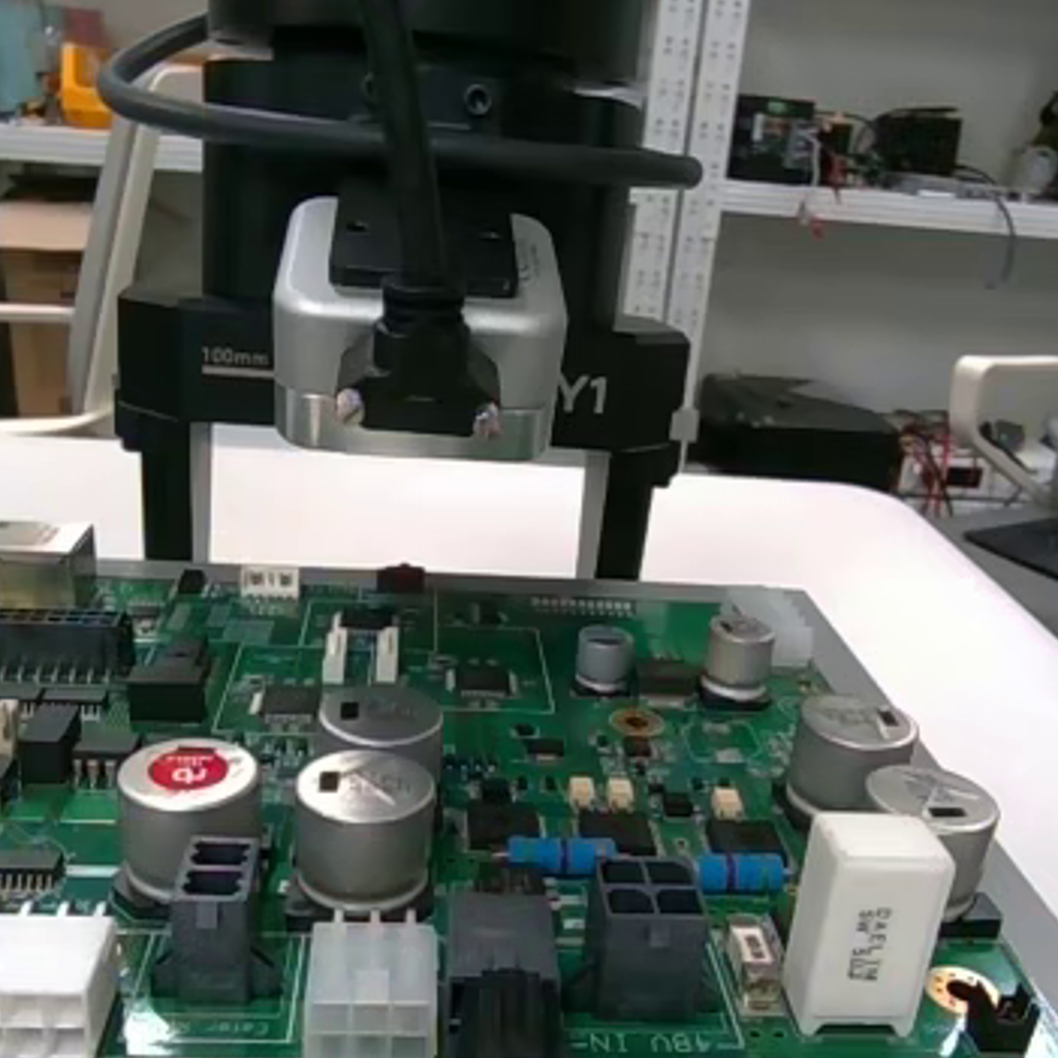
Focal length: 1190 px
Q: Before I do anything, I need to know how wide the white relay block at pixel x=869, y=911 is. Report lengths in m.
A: 0.016
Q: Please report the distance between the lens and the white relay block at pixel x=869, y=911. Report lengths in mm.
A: 131
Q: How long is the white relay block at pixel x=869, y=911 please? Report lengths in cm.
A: 2.4
